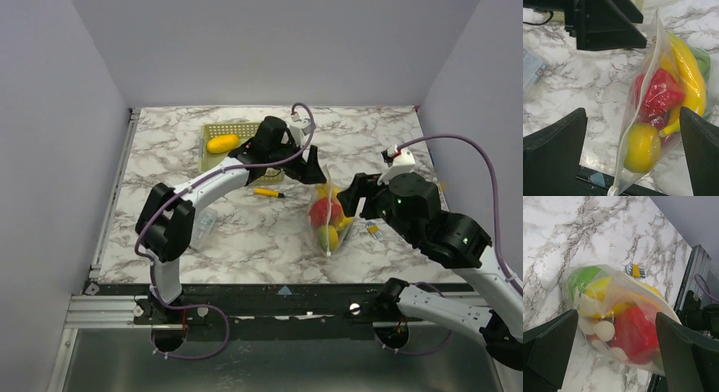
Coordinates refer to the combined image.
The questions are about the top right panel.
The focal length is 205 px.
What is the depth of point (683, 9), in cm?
49.0
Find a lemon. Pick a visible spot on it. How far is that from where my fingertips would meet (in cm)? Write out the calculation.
Where the fingertips would meet: pixel (632, 112), depth ≈ 14.9 cm
Lemon: pixel (641, 148), depth ≈ 28.7 cm
Forward = object depth - fingertip depth = 28.7 - 14.9 = 13.8 cm
Right of the fingertips ≈ 0.7 cm
Down from the fingertips ≈ 6.8 cm
Total distance = sqrt(forward^2 + right^2 + down^2) = sqrt(13.8^2 + 0.7^2 + 6.8^2) = 15.4 cm
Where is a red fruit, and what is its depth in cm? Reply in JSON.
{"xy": [657, 97], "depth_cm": 30.5}
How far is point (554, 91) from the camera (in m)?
0.522
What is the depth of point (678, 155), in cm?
41.7
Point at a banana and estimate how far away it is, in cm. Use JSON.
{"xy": [689, 82], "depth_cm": 31.4}
